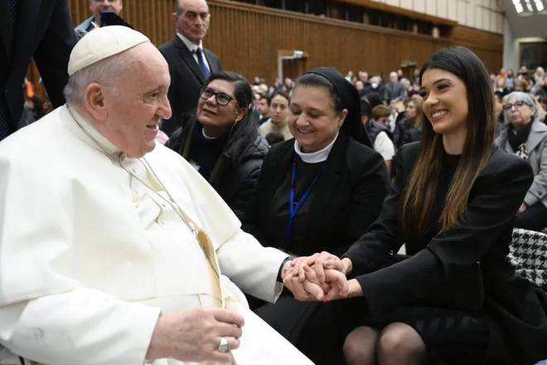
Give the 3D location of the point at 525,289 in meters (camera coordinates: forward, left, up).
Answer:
(2.07, -0.86, -0.37)

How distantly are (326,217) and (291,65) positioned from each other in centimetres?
1519

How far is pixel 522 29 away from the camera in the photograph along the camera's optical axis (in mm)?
31091

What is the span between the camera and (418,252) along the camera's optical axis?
2046 millimetres

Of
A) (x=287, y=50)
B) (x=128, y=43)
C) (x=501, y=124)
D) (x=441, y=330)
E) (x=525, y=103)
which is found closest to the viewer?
(x=128, y=43)

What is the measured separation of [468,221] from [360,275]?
41 centimetres

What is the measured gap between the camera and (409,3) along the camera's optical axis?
2280 centimetres

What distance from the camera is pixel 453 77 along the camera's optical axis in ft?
6.97

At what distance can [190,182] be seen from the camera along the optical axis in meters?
1.80

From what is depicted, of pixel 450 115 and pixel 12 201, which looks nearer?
pixel 12 201

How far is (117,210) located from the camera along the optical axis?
139cm

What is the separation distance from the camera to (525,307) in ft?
6.65

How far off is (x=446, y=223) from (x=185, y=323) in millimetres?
1156

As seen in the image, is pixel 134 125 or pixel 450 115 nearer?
pixel 134 125

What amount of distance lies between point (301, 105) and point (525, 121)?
10.1 ft

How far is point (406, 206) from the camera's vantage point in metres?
2.20

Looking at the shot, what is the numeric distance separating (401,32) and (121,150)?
72.9 feet

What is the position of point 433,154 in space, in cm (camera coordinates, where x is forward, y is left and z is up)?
(223, -59, 10)

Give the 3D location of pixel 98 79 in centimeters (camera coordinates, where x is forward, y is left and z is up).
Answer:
(141, 42, 25)

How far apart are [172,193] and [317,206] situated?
98 cm

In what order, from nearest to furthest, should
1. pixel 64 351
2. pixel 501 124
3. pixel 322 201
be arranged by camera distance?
pixel 64 351, pixel 322 201, pixel 501 124

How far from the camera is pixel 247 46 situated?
15.3 metres

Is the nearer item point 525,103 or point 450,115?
point 450,115
